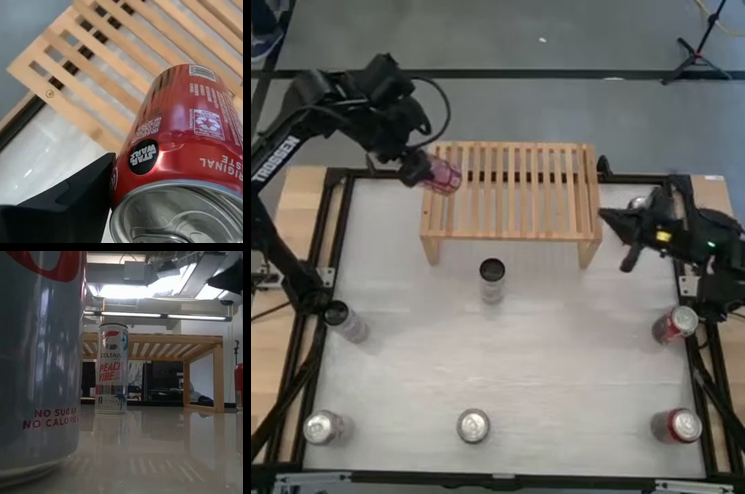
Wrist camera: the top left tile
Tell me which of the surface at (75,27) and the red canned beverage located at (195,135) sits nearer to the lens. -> The red canned beverage located at (195,135).
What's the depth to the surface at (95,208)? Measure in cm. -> 7.7 cm.
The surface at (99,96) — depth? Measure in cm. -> 27.9 cm.
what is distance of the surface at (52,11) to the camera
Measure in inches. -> 52.1 in.
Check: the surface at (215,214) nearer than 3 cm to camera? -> No.
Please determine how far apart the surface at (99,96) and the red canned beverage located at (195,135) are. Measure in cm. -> 21.8 cm.
